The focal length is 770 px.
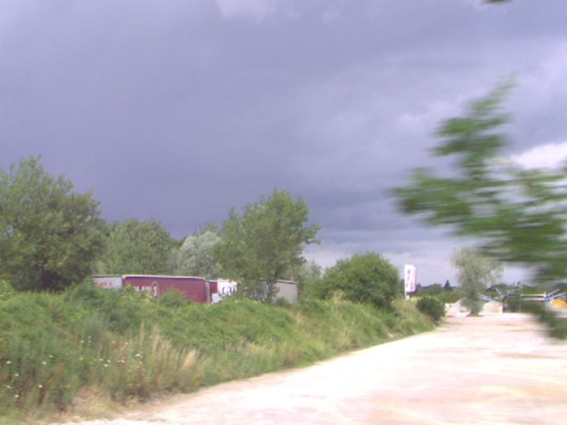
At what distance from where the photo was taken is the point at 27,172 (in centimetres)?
3726

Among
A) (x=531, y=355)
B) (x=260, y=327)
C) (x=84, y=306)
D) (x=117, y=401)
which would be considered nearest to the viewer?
(x=117, y=401)

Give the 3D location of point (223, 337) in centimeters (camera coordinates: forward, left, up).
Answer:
(3675, 294, -581)

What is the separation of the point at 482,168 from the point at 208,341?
30.6 meters

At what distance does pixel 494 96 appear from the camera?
4.49 meters

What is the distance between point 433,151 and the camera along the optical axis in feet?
15.0

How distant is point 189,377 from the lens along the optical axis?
97.5 ft

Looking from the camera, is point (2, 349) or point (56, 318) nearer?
point (2, 349)

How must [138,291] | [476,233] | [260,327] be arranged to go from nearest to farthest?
[476,233]
[260,327]
[138,291]

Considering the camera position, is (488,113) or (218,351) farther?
(218,351)

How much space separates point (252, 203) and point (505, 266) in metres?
49.5

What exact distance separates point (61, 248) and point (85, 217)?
105 inches

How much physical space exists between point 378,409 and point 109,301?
11.8m

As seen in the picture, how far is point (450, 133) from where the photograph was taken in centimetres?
460

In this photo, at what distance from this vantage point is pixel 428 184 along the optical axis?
4229 millimetres

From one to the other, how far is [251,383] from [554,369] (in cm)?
1556

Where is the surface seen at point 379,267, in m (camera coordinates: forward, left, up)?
(72.94, -8.62, -4.99)

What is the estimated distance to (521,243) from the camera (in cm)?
390

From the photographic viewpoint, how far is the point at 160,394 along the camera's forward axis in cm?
2688

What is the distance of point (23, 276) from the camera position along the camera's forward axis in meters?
36.4

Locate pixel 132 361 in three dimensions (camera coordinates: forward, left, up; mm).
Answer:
(25373, 5131, -4856)

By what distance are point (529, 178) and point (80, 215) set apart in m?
37.3
